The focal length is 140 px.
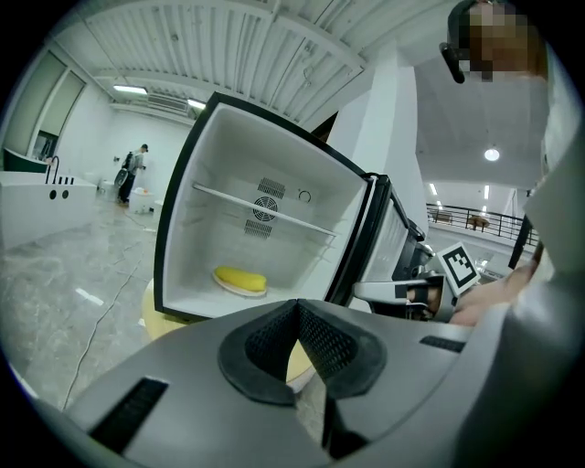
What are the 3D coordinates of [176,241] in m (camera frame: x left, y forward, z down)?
(0.229, 0.223, 0.016)

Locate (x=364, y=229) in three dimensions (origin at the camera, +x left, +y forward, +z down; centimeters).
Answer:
(-17.5, 32.3, -0.9)

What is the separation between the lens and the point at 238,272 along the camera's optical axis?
39.4 centimetres

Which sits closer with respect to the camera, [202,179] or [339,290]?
[202,179]

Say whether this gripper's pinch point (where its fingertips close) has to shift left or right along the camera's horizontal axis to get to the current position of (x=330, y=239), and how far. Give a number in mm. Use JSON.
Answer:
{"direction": "right", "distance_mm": 97}

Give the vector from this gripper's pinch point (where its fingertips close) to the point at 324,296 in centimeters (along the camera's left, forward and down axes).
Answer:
(-7.6, 24.2, 11.9)

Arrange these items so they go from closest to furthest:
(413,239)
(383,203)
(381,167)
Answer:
(383,203), (381,167), (413,239)

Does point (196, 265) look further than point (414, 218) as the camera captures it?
No

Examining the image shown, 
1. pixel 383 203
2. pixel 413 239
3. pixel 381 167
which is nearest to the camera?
pixel 383 203

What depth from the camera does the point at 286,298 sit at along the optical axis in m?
0.43

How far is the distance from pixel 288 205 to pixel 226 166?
0.24 m

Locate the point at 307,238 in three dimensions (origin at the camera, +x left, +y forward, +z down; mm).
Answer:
(-50, 502, 17)

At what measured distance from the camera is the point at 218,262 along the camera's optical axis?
1.414ft

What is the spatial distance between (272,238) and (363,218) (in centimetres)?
30.2

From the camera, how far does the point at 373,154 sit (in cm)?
51.2

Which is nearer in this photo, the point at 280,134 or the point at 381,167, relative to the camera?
the point at 280,134

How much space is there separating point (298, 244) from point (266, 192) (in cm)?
22.3

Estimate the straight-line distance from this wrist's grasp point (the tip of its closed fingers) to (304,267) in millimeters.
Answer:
367

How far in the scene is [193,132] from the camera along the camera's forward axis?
6.98 inches

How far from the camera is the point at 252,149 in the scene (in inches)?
13.11

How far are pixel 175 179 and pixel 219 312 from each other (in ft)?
0.94

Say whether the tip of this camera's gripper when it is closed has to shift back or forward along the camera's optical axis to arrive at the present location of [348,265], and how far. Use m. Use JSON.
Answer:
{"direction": "forward", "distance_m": 0.226}

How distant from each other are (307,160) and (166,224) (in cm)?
33.1

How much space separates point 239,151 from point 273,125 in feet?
0.55

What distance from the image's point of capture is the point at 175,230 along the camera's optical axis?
21.1 cm

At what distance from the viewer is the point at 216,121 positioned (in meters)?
0.20

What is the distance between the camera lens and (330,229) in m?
0.40
